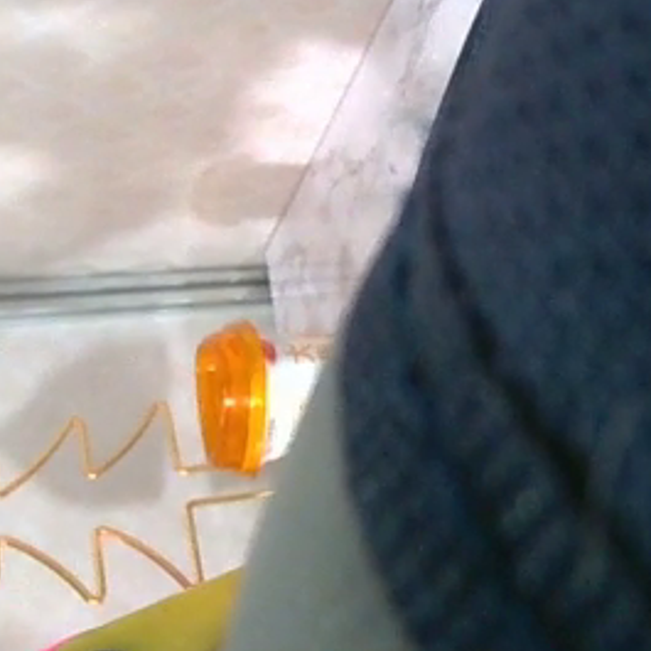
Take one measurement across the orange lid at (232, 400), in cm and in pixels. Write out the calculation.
Actual span ≈ 8.7 cm
Edge pixels: (232, 325), (232, 467)
Span in the image = 467 - 325 = 142 px
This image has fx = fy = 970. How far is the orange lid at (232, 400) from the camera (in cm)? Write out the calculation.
Depth = focal length · actual span / span in the image = 970 · 8.7 / 142 = 59.4 cm
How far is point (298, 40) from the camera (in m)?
0.63
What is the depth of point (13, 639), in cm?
76.0
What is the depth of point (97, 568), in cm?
79.0
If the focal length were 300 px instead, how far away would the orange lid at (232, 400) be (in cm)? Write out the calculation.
Depth = focal length · actual span / span in the image = 300 · 8.7 / 142 = 18.4 cm
